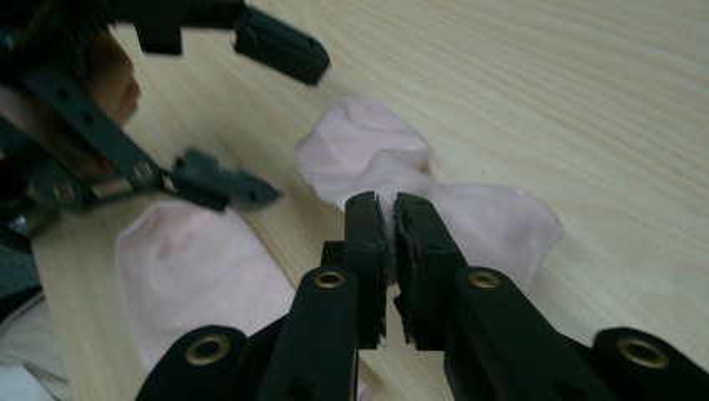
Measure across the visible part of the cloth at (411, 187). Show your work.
Physical span: about 12.3 cm
Edge pixels: (313, 129), (540, 264)
Apparent span = sqrt((540 - 313)^2 + (264 - 129)^2) = 264 px
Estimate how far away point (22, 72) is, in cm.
11.5
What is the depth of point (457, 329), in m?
0.070
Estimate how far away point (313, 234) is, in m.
0.202
